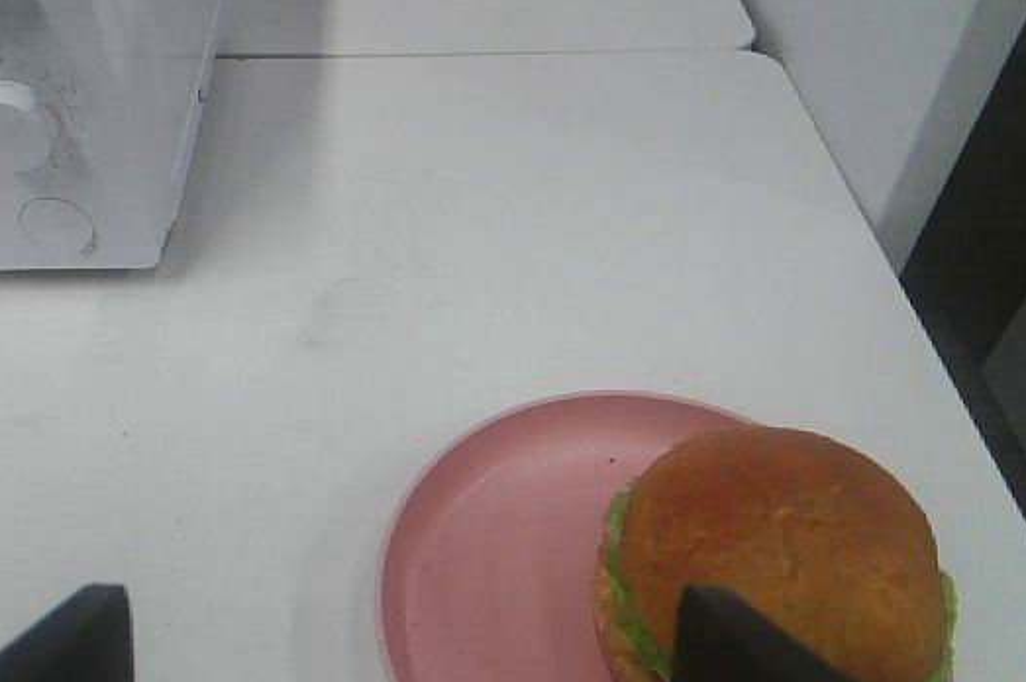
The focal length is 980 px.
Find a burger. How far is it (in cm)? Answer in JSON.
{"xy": [775, 573], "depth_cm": 29.3}
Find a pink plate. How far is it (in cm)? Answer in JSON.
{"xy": [495, 610], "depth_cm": 39.0}
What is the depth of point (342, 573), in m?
0.413
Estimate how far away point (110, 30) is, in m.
0.436
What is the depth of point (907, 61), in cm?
52.1
